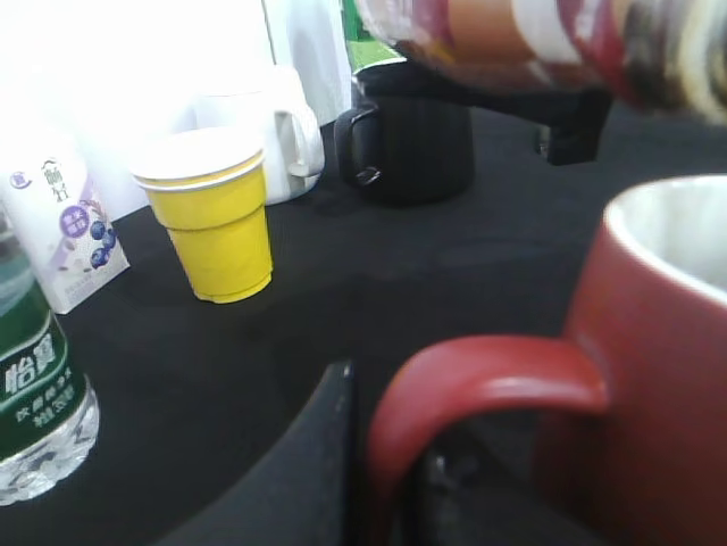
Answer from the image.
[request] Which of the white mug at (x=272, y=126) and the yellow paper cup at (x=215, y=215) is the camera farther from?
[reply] white mug
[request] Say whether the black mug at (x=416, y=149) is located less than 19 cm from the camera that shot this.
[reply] no
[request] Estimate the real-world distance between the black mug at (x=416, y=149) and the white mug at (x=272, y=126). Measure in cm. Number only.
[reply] 10.8
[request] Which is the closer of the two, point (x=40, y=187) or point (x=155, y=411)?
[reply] point (x=155, y=411)
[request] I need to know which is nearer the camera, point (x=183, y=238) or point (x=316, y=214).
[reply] point (x=183, y=238)
